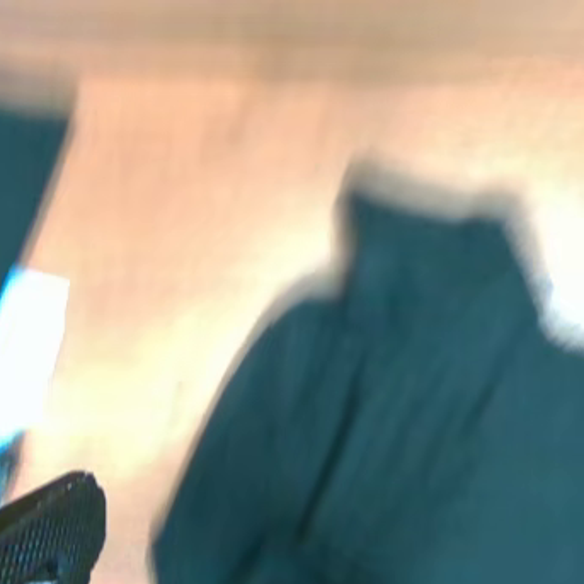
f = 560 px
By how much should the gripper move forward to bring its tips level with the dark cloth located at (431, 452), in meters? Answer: Roughly 0.202 meters.
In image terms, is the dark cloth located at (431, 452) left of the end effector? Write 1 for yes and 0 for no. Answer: 0
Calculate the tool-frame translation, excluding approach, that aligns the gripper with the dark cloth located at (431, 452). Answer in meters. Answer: Right by 0.038 meters, down by 0.162 meters.
